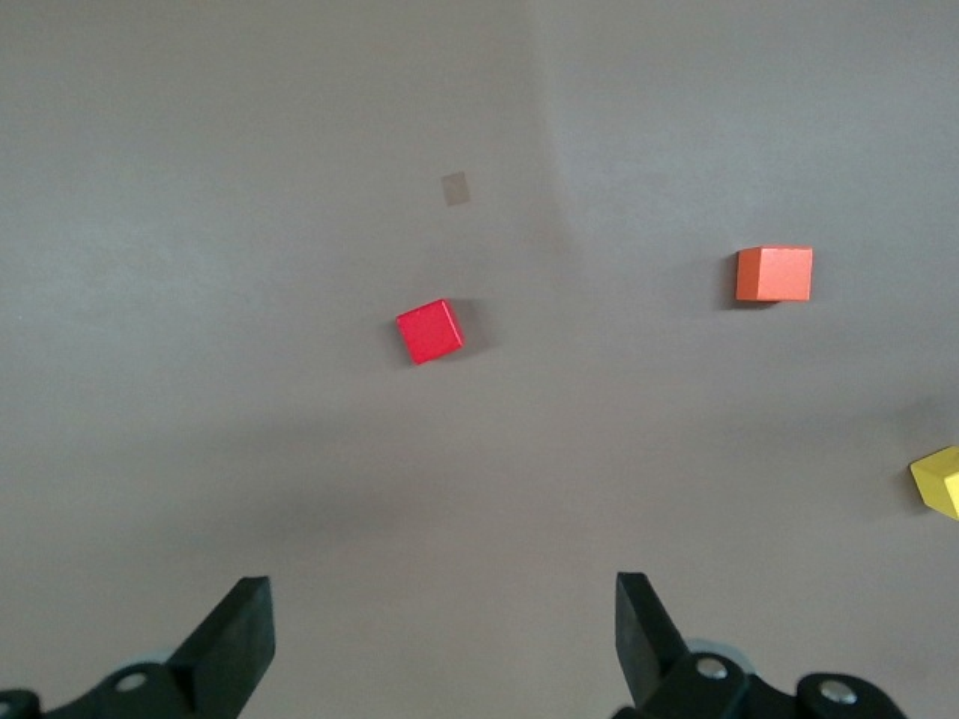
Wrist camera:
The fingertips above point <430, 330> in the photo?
No.

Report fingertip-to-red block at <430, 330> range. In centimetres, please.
38.3 cm.

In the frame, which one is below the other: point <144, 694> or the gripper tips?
Point <144, 694>.

